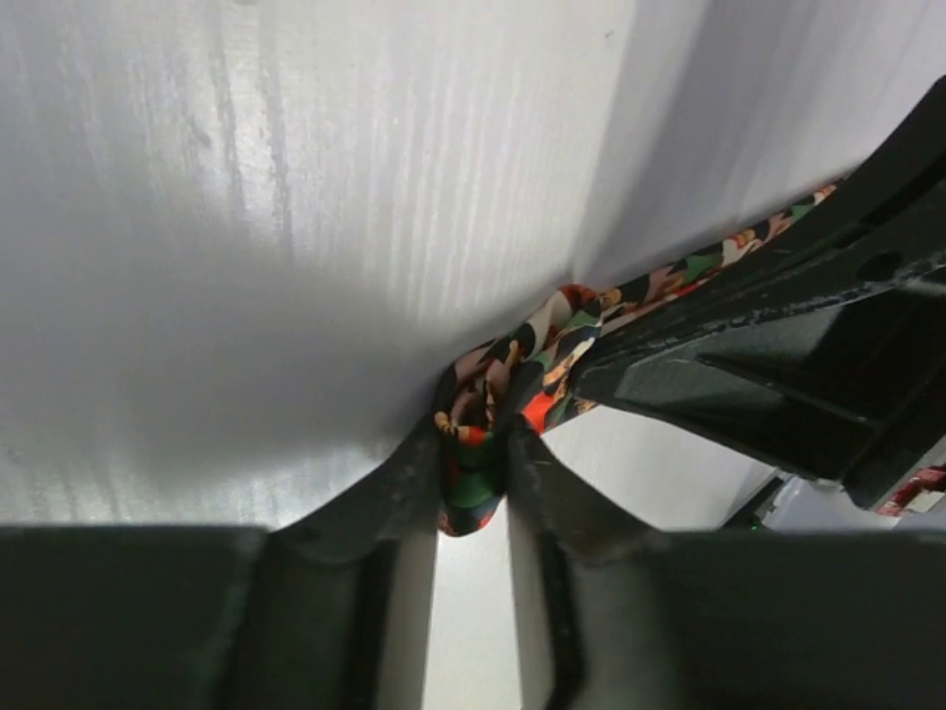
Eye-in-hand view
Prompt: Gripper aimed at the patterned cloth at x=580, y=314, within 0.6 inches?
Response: No

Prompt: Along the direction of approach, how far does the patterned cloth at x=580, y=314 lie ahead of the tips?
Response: About 0.027 meters.

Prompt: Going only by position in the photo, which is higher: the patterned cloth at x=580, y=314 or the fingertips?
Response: The patterned cloth at x=580, y=314.

